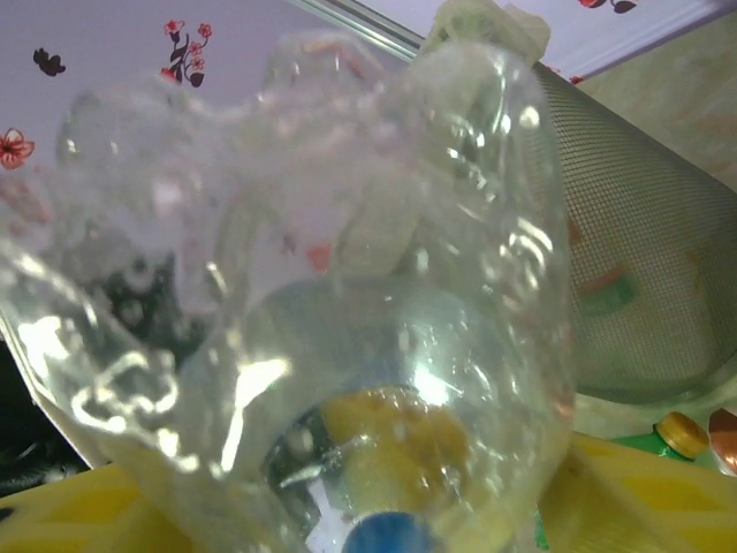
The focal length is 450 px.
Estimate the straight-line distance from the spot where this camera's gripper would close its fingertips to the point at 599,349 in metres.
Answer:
0.27

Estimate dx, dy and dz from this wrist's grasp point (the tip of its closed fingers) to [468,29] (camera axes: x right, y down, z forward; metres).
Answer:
(0.056, -0.185, 0.174)

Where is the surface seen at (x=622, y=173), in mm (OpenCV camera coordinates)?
(163, -68, 290)

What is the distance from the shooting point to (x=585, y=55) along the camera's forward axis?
0.62 m

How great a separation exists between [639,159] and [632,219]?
1.69 inches

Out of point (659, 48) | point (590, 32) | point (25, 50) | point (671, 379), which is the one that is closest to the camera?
point (671, 379)

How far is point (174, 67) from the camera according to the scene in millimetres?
672

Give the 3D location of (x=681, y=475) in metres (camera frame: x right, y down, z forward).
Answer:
(0.048, 0.031, 0.069)

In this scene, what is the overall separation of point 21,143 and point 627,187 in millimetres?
756

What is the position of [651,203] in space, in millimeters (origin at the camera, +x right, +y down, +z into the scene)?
(190, -50, 303)

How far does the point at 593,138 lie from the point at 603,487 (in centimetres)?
26.4

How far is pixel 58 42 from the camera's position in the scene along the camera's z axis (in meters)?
0.63

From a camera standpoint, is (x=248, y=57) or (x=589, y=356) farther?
(x=248, y=57)

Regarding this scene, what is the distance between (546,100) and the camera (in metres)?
0.26

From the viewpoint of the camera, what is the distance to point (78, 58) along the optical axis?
638mm

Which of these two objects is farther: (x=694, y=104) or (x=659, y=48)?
(x=659, y=48)

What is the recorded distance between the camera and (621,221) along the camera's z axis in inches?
11.46

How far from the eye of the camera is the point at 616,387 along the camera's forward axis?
1.171ft

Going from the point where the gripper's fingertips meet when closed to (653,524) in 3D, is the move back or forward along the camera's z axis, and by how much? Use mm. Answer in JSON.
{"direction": "back", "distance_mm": 37}

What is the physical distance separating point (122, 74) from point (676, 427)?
0.79m

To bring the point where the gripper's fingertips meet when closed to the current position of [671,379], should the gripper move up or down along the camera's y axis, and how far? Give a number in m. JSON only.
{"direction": "down", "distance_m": 0.041}

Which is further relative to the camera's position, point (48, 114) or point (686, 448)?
point (48, 114)

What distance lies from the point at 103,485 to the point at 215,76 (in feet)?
2.41

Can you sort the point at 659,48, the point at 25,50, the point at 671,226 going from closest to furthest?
the point at 671,226
the point at 659,48
the point at 25,50

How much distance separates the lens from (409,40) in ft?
2.41

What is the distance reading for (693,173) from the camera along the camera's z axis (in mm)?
335

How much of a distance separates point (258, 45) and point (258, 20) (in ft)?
0.13
